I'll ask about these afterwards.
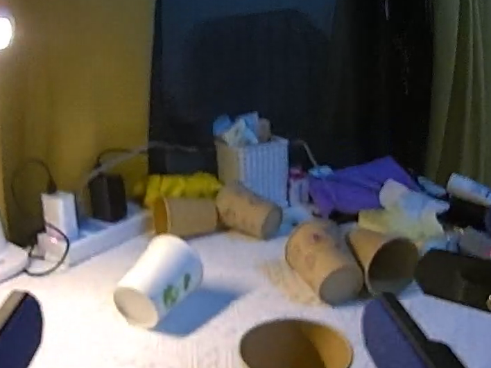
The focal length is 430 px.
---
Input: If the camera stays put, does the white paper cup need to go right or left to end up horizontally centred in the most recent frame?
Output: right
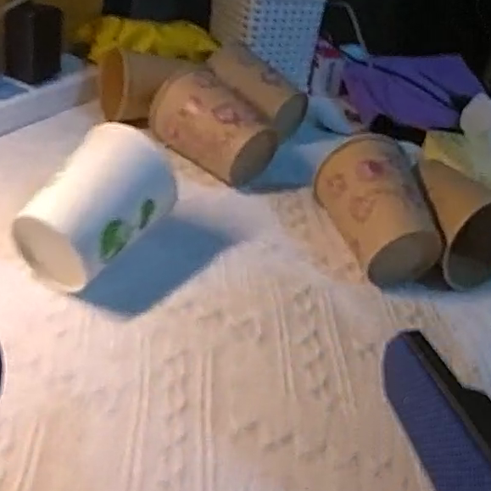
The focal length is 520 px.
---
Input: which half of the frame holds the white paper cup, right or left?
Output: left
